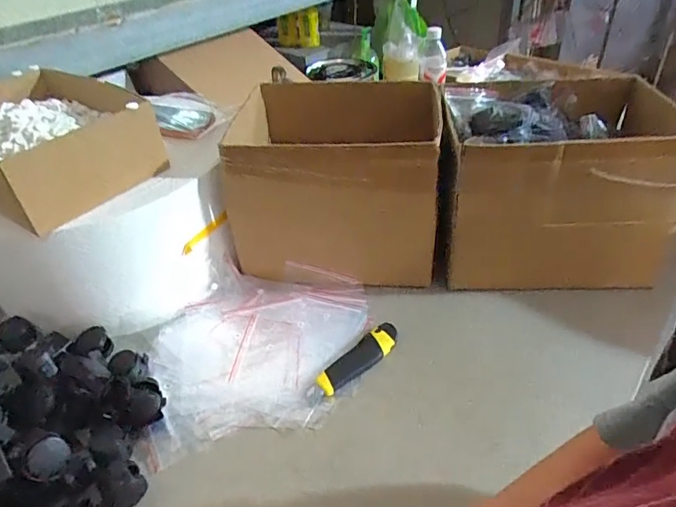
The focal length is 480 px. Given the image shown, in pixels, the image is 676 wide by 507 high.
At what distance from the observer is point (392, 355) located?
0.656 meters

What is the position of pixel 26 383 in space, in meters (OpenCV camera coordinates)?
(-0.363, 0.152, 0.565)

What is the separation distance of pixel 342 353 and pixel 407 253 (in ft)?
0.587

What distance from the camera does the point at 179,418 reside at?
1.986 ft

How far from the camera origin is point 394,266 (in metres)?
0.743

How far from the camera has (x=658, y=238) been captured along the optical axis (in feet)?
2.205

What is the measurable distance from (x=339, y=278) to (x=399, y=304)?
10.3 centimetres

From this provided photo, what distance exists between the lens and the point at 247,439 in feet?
1.895

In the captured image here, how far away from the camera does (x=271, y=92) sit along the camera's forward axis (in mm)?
827

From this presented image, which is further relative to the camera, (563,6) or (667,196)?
(563,6)

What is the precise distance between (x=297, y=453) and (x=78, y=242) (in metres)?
0.388

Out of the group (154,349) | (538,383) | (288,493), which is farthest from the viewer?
(154,349)

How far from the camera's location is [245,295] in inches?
30.11

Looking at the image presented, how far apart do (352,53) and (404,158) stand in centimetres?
81.2

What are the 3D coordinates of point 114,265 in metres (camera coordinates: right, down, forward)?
(-0.310, 0.017, 0.669)

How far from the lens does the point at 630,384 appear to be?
584 mm

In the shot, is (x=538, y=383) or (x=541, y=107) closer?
(x=538, y=383)

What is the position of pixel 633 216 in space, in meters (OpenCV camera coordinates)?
(0.404, -0.051, 0.653)

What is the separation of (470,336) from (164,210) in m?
0.464

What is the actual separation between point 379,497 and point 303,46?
4.882 ft

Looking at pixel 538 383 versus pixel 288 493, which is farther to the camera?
pixel 538 383

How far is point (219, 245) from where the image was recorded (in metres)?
0.778

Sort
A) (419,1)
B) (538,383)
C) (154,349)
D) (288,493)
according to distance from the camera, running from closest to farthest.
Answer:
(288,493)
(538,383)
(154,349)
(419,1)
